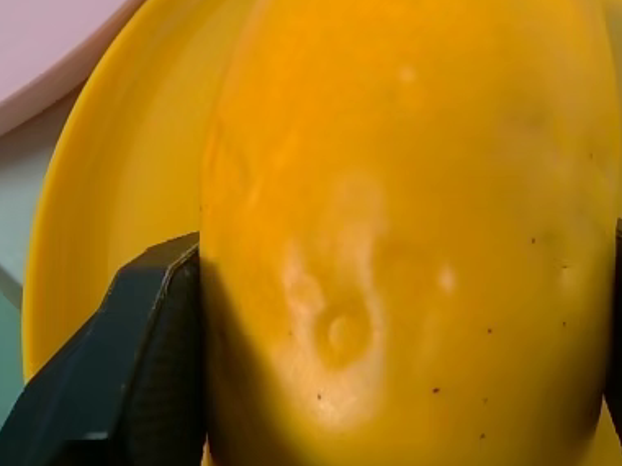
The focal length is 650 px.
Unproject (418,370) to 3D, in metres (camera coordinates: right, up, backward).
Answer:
(0.011, -0.014, -0.067)

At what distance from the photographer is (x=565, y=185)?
71 mm

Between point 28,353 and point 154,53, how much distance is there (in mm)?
69

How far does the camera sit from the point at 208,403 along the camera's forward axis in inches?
3.21

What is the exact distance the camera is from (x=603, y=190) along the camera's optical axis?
0.247 feet

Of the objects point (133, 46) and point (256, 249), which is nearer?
point (256, 249)

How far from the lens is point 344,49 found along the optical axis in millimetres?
75

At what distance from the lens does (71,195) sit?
0.415 ft

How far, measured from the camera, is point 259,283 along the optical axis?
7.4 cm

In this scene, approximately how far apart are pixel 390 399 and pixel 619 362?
3.5 centimetres

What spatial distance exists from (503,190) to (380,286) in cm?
1.7

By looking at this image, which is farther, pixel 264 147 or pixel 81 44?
pixel 81 44

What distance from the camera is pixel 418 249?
0.223 feet

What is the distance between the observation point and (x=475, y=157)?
6.9cm

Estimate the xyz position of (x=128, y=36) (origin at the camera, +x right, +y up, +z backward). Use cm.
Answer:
(-3.9, 4.2, -13.8)

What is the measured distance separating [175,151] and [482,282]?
0.089m

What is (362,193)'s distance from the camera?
7.0 centimetres

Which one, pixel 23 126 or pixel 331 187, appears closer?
pixel 331 187

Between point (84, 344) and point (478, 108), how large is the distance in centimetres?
4.9

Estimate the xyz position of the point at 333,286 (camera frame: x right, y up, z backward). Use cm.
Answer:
(0.2, -0.6, -7.0)

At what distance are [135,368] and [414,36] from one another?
0.155 feet
